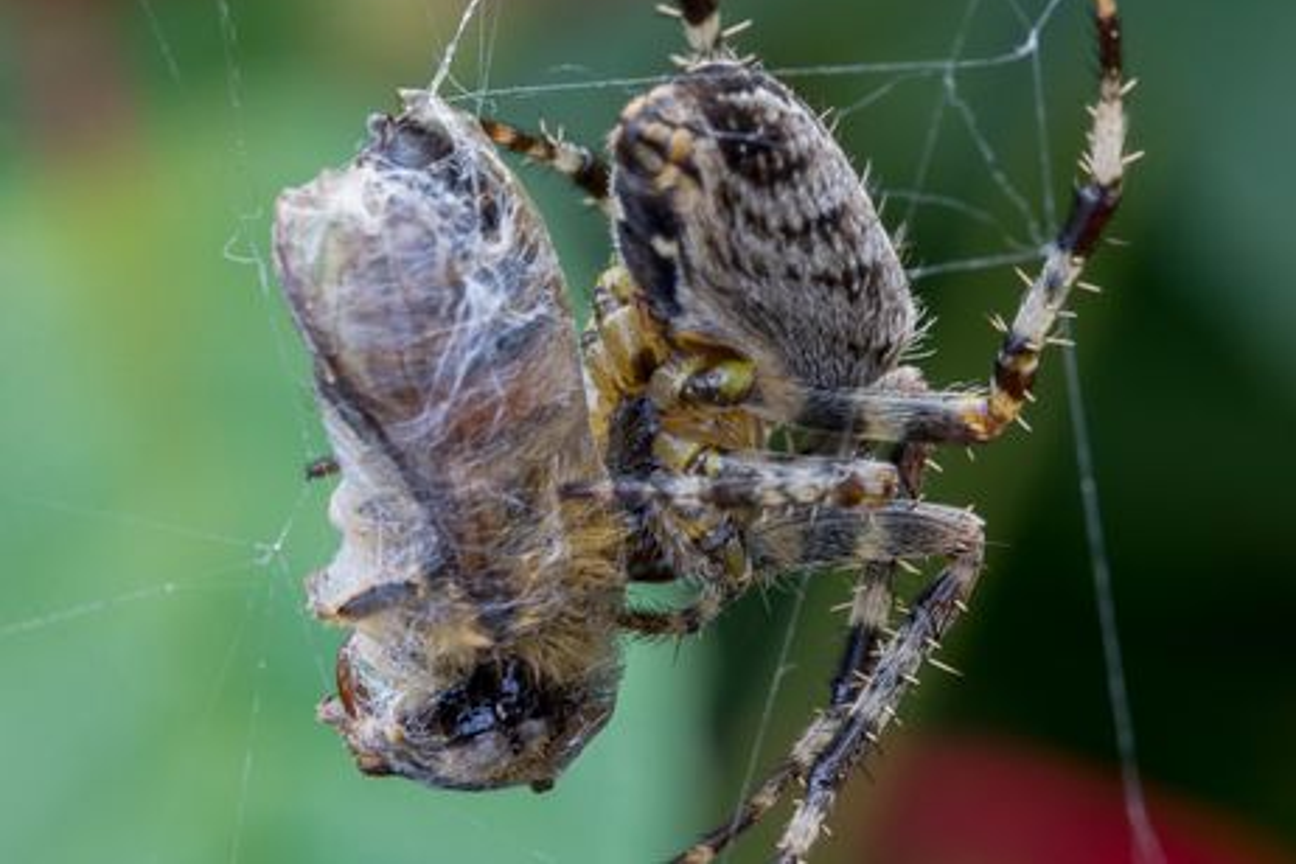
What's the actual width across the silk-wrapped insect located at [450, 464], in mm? 5
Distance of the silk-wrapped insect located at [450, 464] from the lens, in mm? 53
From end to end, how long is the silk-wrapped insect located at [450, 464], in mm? 13
